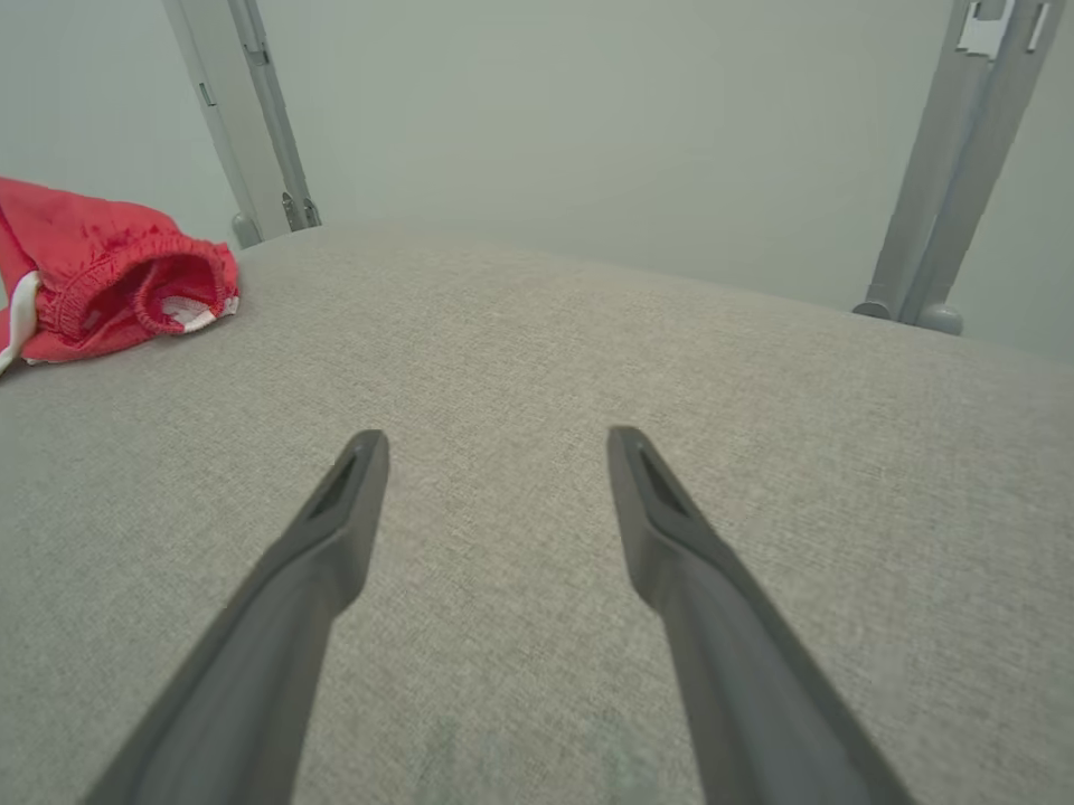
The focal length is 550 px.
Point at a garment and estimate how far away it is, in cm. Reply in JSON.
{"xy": [112, 277], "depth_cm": 34.9}
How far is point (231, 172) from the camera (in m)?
0.998
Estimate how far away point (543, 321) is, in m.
0.336
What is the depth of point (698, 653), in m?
0.067
